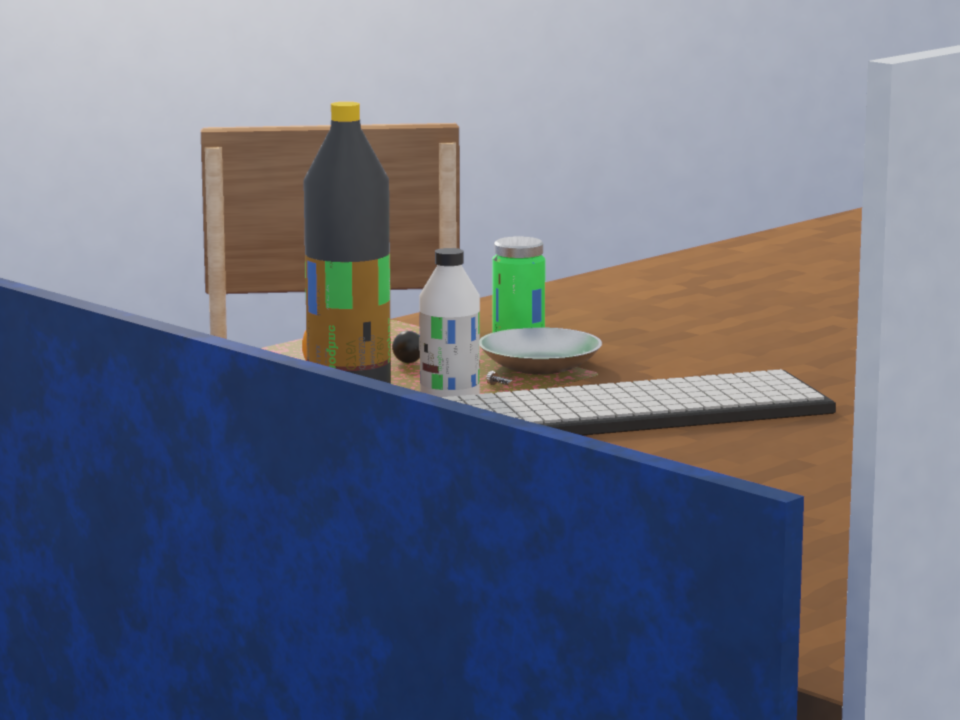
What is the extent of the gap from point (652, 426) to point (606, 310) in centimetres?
50.7

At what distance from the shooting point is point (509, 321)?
9.477ft

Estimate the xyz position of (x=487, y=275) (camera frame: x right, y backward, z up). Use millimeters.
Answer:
(17, -5657, 188)

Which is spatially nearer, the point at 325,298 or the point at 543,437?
the point at 543,437

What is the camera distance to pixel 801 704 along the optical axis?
6.253 ft

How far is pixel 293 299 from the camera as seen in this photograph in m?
5.624

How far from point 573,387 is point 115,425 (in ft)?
1.877

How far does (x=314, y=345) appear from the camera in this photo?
2.638 meters

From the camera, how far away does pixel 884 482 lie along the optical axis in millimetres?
1815

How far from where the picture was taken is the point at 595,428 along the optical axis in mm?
2543

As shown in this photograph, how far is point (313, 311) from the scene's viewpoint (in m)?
2.629

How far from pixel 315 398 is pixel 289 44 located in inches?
137.69

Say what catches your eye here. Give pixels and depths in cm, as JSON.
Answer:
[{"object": "keyboard", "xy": [660, 402], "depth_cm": 260.0}, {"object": "jar", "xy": [518, 284], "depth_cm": 287.5}]

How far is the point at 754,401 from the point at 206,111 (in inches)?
120.95

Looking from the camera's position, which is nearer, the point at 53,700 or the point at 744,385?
the point at 53,700

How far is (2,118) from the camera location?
214.69 inches

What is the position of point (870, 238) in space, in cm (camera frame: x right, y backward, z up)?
(27.1, -176.9, 8.4)
